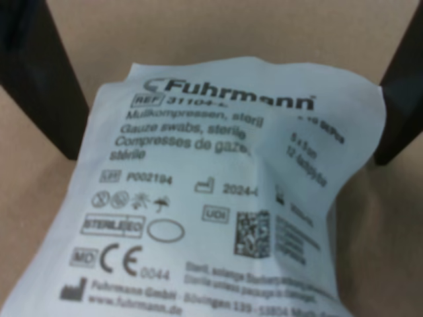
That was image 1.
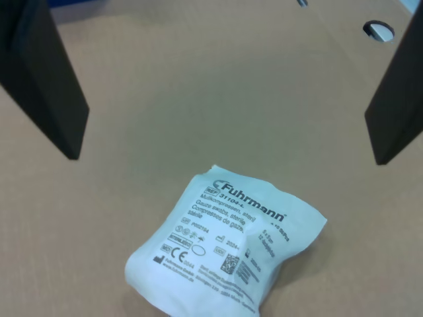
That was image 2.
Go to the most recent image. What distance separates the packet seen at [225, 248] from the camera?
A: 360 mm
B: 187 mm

B: 187 mm

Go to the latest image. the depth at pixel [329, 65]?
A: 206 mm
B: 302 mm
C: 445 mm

B: 302 mm

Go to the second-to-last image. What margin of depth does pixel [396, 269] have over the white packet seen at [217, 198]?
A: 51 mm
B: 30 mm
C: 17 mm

B: 30 mm

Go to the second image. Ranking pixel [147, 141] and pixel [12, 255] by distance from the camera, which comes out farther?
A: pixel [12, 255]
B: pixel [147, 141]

B: pixel [147, 141]

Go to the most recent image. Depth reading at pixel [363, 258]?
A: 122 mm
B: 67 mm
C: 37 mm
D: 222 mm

D: 222 mm

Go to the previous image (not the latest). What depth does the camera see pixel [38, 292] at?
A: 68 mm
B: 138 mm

A: 68 mm

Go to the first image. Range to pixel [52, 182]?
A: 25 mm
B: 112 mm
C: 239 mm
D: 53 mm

B: 112 mm

